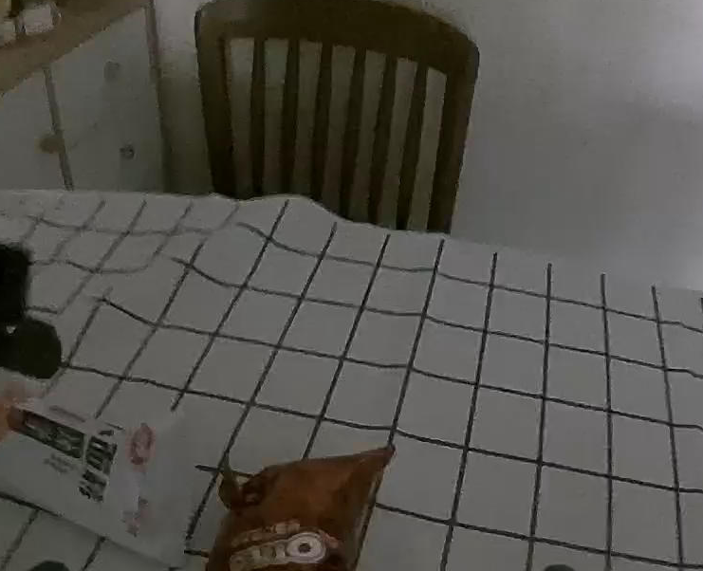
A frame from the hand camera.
please estimate depth for point <524, 516>
A) 0.15 meters B) 0.31 meters
B)
With point <413, 293> as zero, what's the depth of point <162, 84>?
A) 1.47 meters B) 3.09 meters C) 0.70 meters
C)
farther from camera: point <168, 398> or point <218, 274>?
A) point <168, 398> B) point <218, 274>
B)
Estimate how far from the lens point <676, 461> is.
A) 0.34 meters B) 0.68 meters C) 0.17 meters
A)
